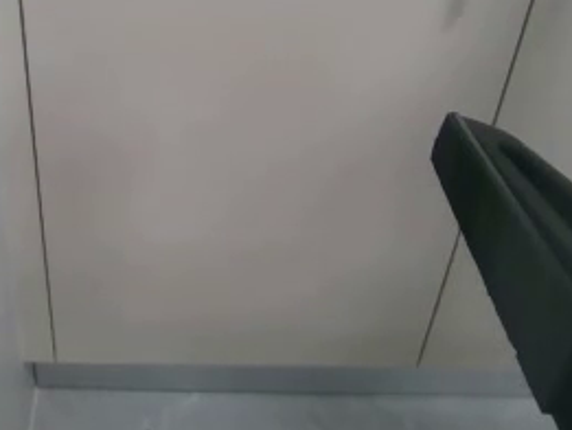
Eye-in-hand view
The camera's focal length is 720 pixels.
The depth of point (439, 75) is 61 centimetres.
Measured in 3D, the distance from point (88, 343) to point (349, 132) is 35 centimetres.
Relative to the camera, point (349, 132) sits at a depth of 63 centimetres.
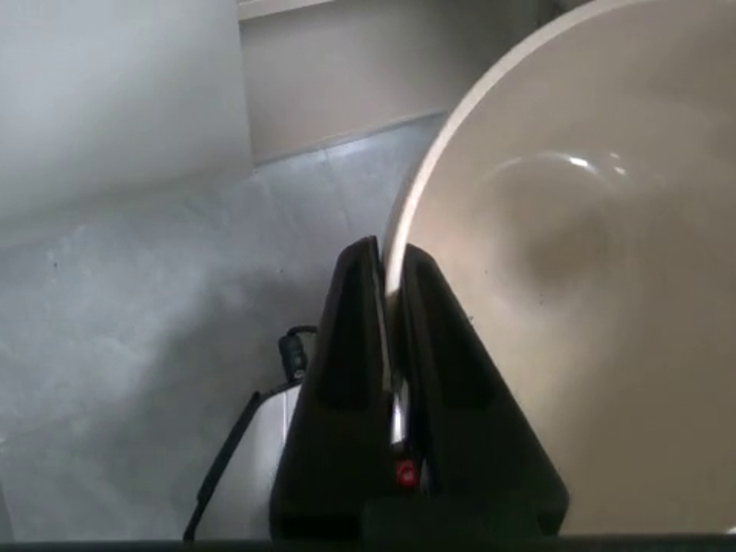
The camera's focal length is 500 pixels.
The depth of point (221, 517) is 46 centimetres.
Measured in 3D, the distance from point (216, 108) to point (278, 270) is 33 centimetres.
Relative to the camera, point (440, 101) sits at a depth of 62 centimetres.
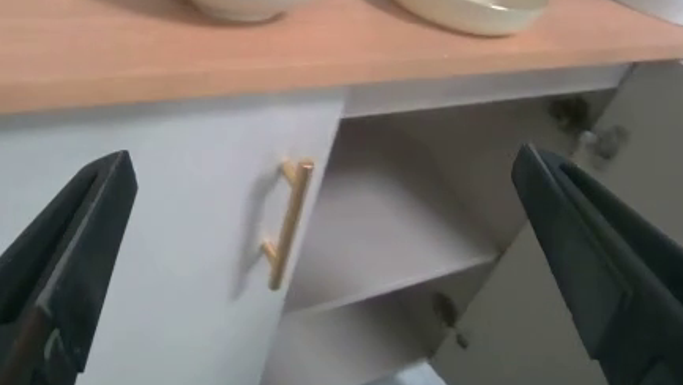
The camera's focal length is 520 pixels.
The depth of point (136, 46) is 24 centimetres.
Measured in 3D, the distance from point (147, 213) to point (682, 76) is 51 centimetres.
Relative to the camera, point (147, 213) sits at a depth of 33 centimetres.
